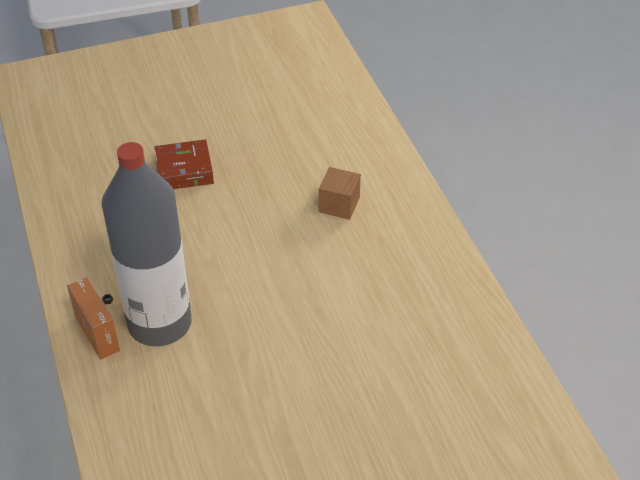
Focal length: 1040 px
Q1. How far into the scene is the box @ (185, 164), counting from the camera?
A1. ~1.60 metres

Q2. How much distance separates the camera from the bottle @ (147, 250)?
A2. ~1.26 metres

Q3. What's the distance from my viewpoint to the block @ (339, 193)?
A3. ~1.52 metres

